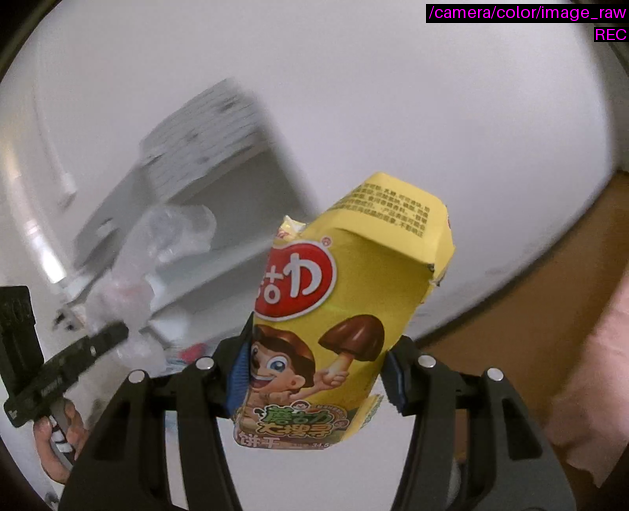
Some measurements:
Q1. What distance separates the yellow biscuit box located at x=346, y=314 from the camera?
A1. about 0.095 meters

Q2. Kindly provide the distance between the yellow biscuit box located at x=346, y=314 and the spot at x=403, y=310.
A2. about 0.025 meters

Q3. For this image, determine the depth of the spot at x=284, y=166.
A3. about 0.550 meters

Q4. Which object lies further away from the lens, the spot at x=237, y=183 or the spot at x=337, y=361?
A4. the spot at x=237, y=183

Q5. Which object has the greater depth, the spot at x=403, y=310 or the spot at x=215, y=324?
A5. the spot at x=215, y=324

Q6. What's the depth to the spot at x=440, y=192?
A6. about 0.654 meters

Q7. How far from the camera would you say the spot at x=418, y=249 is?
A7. about 0.087 meters

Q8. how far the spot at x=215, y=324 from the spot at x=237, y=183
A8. about 0.366 meters

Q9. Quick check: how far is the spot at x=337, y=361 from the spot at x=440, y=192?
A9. about 0.715 meters

